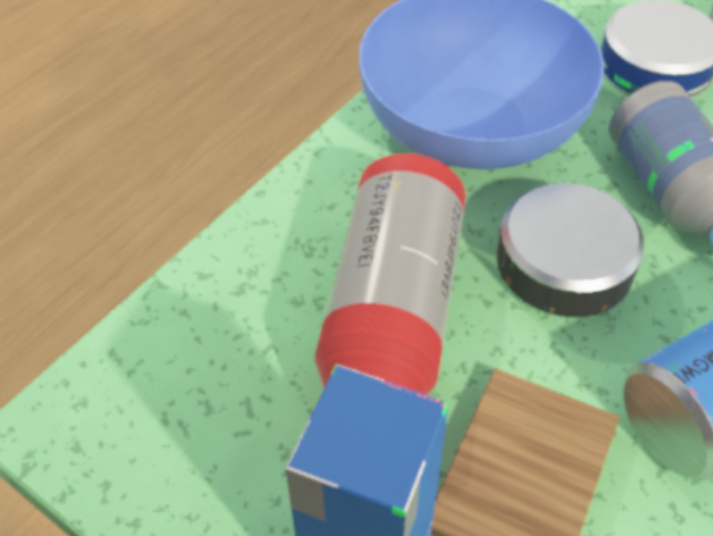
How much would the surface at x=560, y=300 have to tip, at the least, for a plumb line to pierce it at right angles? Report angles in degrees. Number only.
90
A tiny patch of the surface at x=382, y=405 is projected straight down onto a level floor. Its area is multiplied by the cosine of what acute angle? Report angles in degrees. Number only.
0
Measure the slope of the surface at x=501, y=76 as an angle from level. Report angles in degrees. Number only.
30
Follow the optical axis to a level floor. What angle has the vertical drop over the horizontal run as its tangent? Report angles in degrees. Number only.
52
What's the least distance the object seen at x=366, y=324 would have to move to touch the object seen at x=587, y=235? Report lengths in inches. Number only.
0.9
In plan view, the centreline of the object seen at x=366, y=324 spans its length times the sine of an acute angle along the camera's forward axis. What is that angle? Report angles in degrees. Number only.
79
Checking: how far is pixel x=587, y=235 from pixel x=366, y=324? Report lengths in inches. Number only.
6.3
